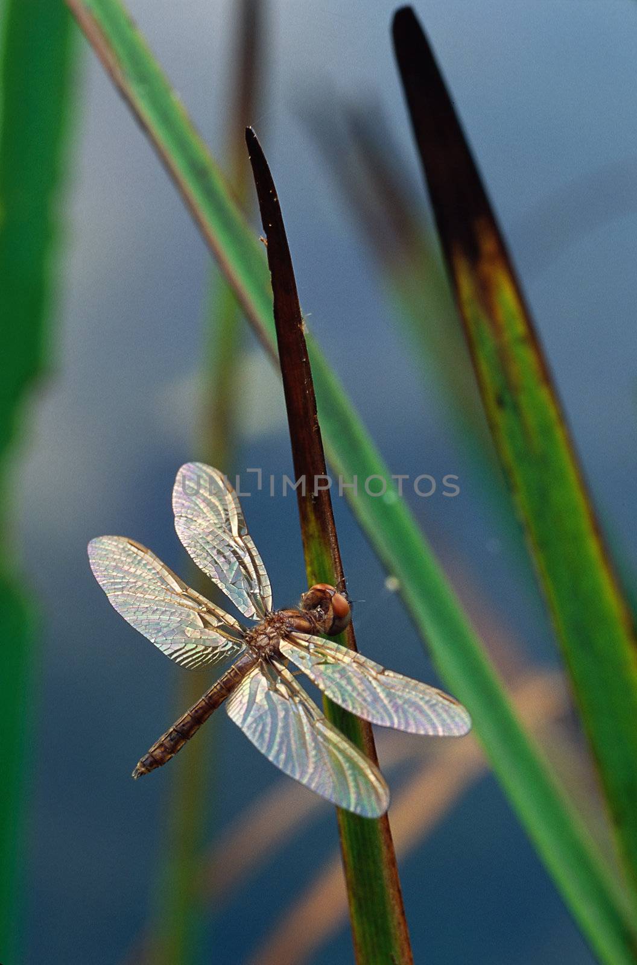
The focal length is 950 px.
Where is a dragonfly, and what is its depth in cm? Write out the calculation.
Location: (265, 651)
Opposite edges: (99, 538), (386, 786)
Size in pixels = √((386 − 99)² + (786 − 538)²) = 379 px
Real size ≈ 5.2 cm
Distance from the camera = focal length × real size / size in pixels = 950 × 5.2 / 379 = 13.0 cm
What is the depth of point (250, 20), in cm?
17.1
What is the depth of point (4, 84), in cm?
15.0
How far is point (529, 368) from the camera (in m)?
0.112
